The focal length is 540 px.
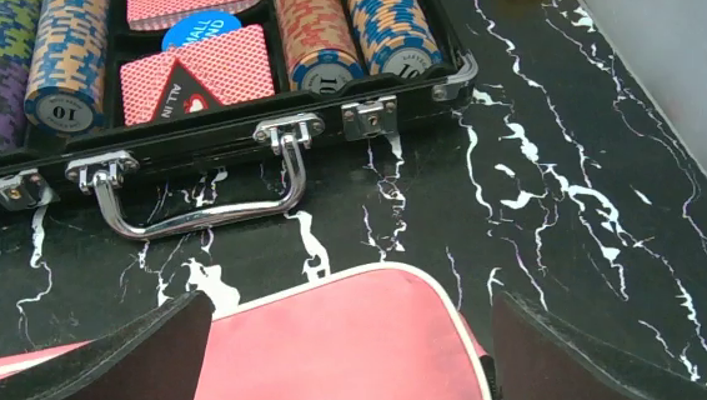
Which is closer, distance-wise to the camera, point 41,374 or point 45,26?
point 41,374

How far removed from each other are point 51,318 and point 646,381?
0.262 meters

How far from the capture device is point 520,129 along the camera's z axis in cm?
30.4

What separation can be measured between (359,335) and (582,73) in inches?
8.70

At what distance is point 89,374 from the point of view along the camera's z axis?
8.6 cm

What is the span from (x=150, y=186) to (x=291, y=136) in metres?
0.091

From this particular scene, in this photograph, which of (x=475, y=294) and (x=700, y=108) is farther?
(x=700, y=108)

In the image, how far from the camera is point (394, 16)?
0.980ft

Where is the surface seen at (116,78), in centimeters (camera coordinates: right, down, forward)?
(-13.9, -7.1, 32.2)

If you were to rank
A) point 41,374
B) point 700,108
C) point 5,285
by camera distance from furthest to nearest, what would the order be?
point 700,108, point 5,285, point 41,374

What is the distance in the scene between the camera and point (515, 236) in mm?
264

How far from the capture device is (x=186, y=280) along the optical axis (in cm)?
26.4

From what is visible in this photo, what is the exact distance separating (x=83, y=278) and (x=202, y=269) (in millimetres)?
62

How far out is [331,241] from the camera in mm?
271

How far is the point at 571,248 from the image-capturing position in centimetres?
25.8

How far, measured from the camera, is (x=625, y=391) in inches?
3.09

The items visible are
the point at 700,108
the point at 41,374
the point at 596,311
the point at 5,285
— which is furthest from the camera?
the point at 700,108

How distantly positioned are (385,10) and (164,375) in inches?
9.58

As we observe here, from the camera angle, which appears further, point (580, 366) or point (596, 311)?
point (596, 311)

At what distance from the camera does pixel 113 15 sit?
13.90 inches

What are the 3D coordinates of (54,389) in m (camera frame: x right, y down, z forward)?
(-0.045, 0.029, 0.079)

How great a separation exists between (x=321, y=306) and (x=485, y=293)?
80mm

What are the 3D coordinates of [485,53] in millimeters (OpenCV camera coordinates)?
(82, -91, 342)
